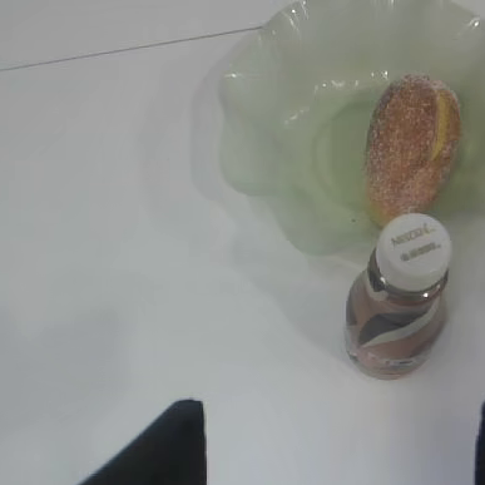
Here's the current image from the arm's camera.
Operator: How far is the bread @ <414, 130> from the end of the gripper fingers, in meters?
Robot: Around 0.309 m to the bread @ <414, 130>.
